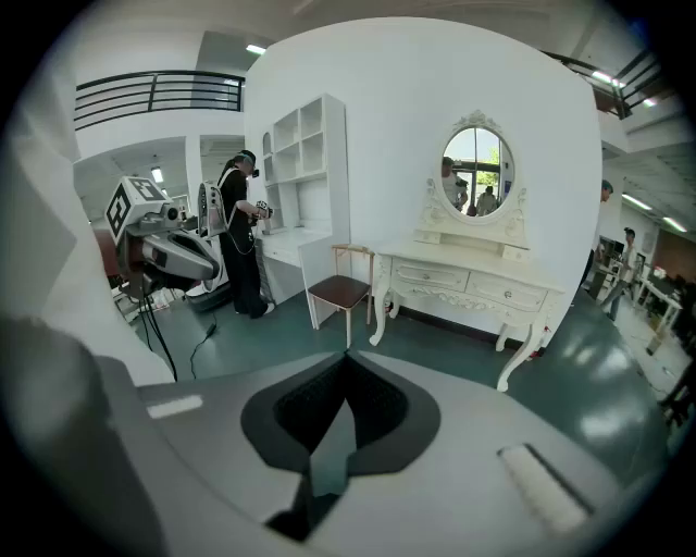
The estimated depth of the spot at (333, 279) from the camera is 135.9 centimeters.
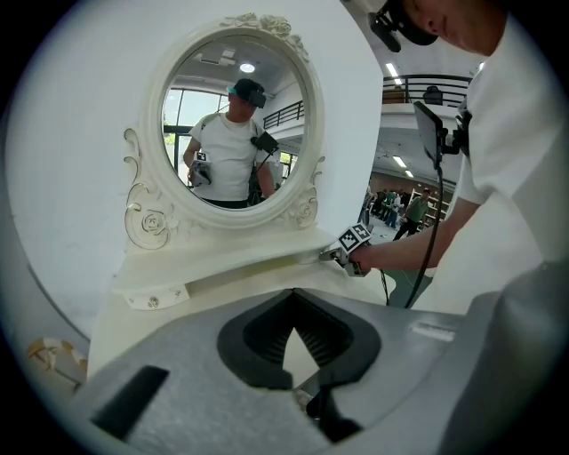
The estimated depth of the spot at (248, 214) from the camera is 41.7 centimeters.
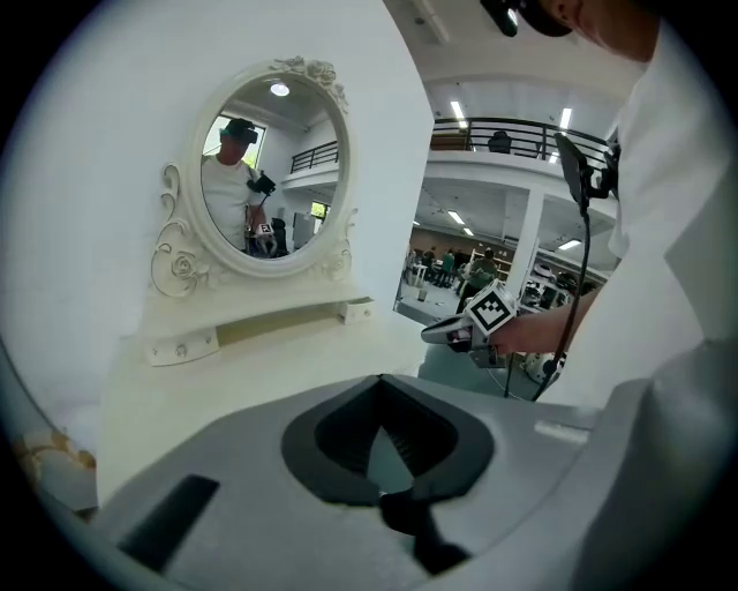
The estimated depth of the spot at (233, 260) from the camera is 38.6 centimeters.
